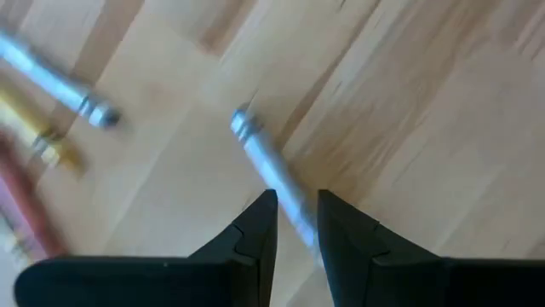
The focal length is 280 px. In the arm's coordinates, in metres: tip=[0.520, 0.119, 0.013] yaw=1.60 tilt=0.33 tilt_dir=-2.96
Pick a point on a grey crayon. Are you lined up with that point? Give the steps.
Grey crayon: pixel (272, 174)
Spot straight below the gripper: (298, 198)
Error right in the picture ~ -0.011 m
Error up in the picture ~ 0.011 m
Picture right, in the arm's axes = (cos(yaw), sin(yaw)) = (cos(1.60), sin(1.60)) = (-0.029, 1.000)
Picture up, in the arm's axes = (-sin(yaw), cos(yaw)) = (-1.000, -0.029)
Move = error right * picture right + error up * picture up = -0.011 * (-0.029, 1.000) + 0.011 * (-1.000, -0.029) = (-0.011, -0.011) m
Goal = tip + move = (0.520, 0.119) + (-0.011, -0.011) = (0.509, 0.108) m
Distance to move = sqrt((-0.011)**2 + (-0.011)**2) = 0.016 m
Lined up (within 0.02 m)? 0.016 < 0.02, so yes
